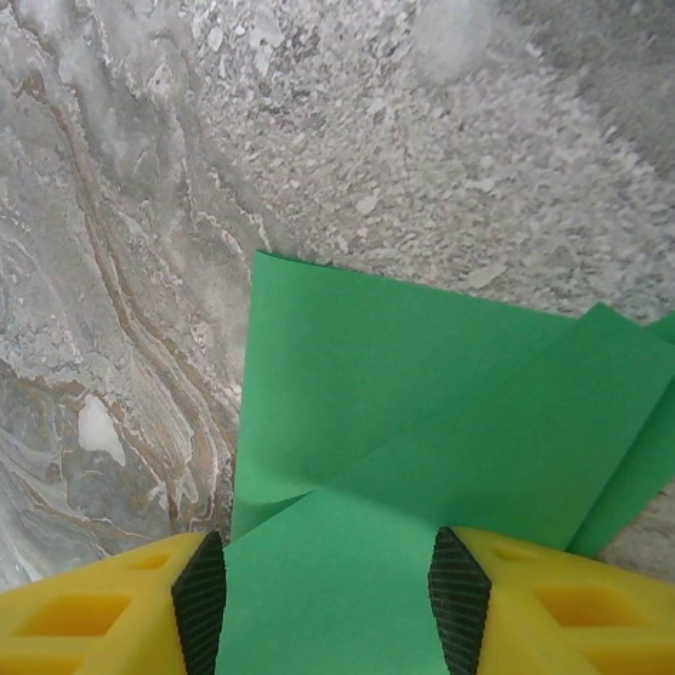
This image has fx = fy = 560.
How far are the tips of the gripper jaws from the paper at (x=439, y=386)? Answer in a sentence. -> The separation between the fingertips and the paper at (x=439, y=386) measures 3.4 cm.
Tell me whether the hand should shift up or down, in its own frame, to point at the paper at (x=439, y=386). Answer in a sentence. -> In the end effector's frame, pointing straight at the paper at (x=439, y=386) requires the gripper to move up.
